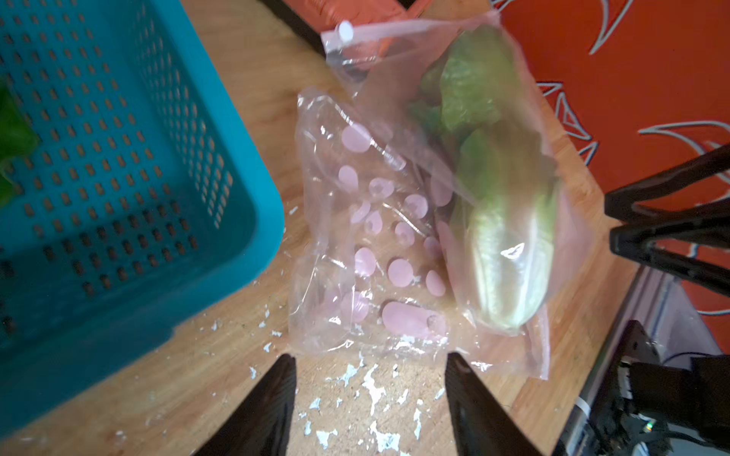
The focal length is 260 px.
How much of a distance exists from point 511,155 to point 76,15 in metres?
0.386

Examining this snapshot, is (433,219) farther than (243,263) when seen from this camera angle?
Yes

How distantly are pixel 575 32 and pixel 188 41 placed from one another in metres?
0.641

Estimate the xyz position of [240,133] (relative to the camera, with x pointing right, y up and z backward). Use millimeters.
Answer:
(-67, 42, -132)

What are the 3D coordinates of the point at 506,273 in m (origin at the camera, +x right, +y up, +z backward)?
(0.123, -0.045, -0.230)

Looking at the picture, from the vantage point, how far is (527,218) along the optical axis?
22.7 cm

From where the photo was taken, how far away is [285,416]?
8.5cm

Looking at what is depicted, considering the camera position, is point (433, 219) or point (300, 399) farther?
point (433, 219)

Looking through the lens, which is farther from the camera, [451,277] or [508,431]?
[451,277]

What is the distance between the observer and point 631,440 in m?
0.329

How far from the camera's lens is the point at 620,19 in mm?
429

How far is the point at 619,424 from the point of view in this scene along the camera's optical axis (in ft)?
1.073

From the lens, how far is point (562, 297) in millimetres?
359

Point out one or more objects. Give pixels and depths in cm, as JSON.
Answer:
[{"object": "zipper bag", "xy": [355, 237], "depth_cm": 25.6}]

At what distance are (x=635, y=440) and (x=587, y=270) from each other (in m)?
0.207

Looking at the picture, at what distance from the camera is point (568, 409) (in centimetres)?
31.1

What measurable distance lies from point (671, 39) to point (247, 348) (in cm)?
70.1

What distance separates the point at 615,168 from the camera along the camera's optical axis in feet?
1.687
